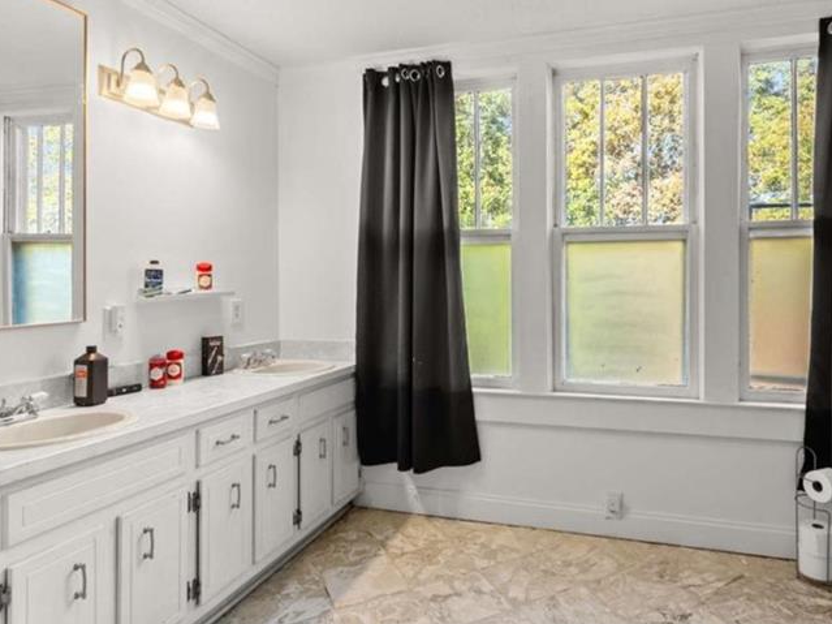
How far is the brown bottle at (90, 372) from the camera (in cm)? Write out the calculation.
Edge pixels: (90, 345), (90, 406)
Real size ≈ 22.5 cm
Apparent size = 406 - 345 = 61 px
Focal length ≈ 520 px
Distance = focal length × real size / apparent size = 520 × 22.5 / 61 = 191.8 cm
